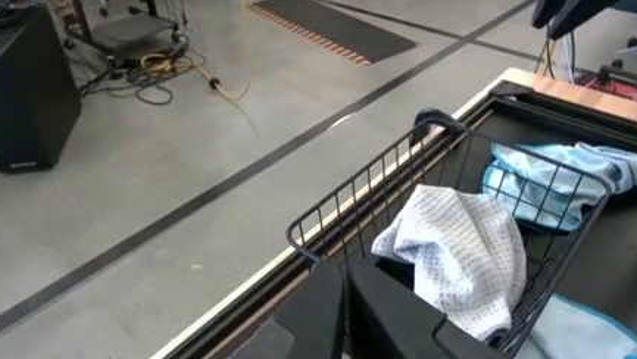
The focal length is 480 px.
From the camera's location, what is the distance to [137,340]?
148.5 centimetres

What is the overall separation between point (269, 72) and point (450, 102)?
3.533 feet

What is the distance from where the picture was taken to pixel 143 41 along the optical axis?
10.444 ft

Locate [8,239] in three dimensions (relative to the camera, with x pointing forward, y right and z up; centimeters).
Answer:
(187.6, -126.7, -24.3)

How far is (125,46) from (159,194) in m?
1.42

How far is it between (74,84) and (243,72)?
95.6 cm

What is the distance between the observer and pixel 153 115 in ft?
8.47

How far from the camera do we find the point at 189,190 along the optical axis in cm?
207.4

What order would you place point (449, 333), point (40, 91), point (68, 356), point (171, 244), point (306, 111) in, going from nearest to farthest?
1. point (449, 333)
2. point (68, 356)
3. point (171, 244)
4. point (40, 91)
5. point (306, 111)

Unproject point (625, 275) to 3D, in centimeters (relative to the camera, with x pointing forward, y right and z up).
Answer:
(55.2, 35.2, -11.1)

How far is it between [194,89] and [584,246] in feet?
8.27

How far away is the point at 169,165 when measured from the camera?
222.7 centimetres

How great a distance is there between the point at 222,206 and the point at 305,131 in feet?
2.10

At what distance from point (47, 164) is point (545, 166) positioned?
2.23m

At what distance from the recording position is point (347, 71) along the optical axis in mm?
2868

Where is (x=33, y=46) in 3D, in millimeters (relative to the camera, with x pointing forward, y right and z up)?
(2122, -1298, 605)

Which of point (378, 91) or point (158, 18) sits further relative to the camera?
point (158, 18)

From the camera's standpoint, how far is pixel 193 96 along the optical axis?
2.73 m

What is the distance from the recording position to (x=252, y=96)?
8.825 ft

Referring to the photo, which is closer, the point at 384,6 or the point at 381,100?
the point at 381,100

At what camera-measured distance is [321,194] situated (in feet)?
6.64

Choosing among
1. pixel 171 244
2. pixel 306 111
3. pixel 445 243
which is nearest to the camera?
pixel 445 243
